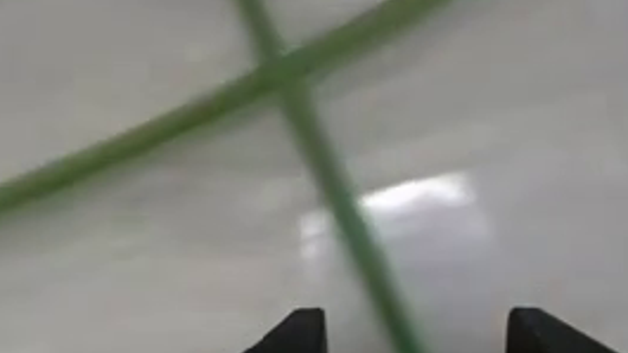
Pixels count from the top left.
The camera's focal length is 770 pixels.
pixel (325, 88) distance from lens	14cm
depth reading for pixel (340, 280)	13cm
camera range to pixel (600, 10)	14cm
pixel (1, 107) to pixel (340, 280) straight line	7cm
